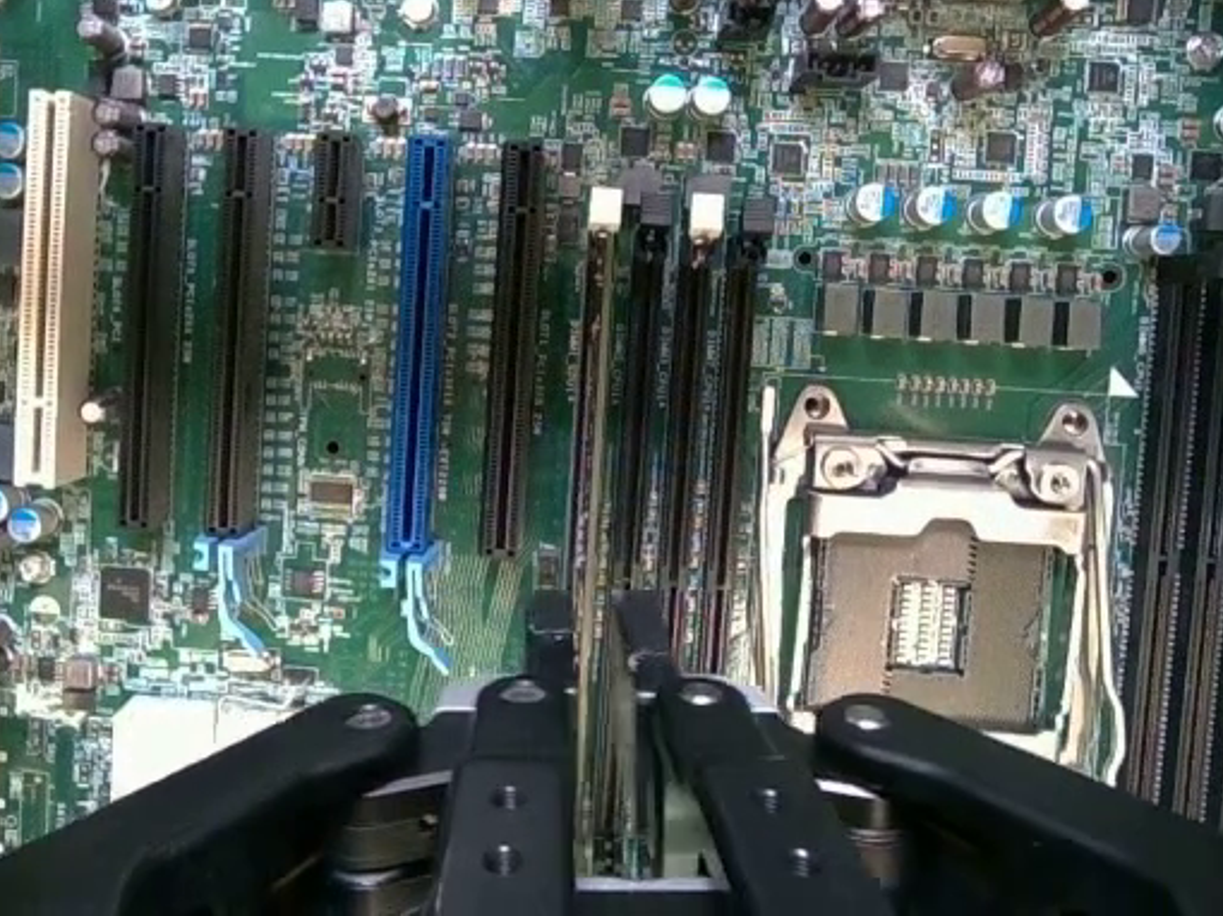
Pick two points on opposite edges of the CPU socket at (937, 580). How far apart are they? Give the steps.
Actual size ~ 7.4 cm
Opposite edges: (762, 569), (1109, 592)
Size in pixels = sqrt((1109 - 762)**2 + (592 - 569)**2) = 348 px
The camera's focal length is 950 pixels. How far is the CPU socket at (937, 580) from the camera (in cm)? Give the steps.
Distance from the camera = focal length * actual size / size in pixels = 950 * 7.4 / 348 = 20.2 cm
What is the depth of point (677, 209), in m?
0.21
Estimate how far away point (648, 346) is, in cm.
20.7
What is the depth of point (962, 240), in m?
0.20
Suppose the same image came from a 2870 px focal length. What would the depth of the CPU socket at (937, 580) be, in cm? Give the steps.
Distance from the camera = focal length * actual size / size in pixels = 2870 * 7.4 / 348 = 61.0 cm
